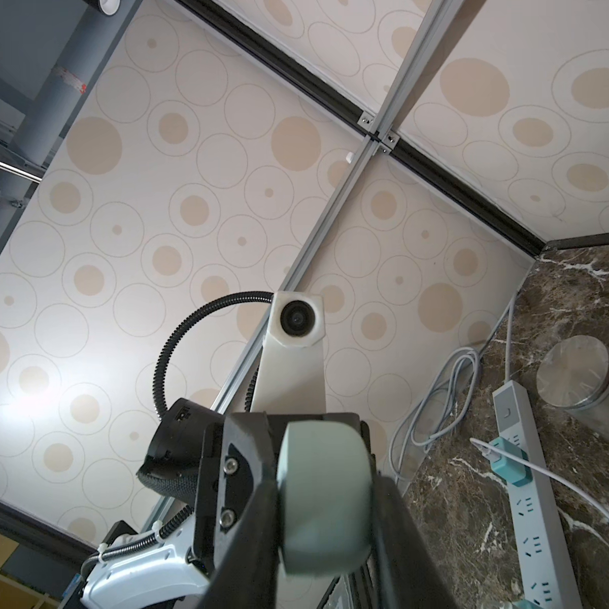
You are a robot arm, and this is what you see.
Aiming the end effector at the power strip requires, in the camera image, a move down.
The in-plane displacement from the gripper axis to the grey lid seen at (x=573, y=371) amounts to 222 millimetres to the right and 102 millimetres down.
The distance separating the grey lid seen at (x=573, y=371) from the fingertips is 309 millimetres.
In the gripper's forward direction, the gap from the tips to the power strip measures 134 millimetres.
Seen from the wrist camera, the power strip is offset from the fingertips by 231 millimetres to the right.
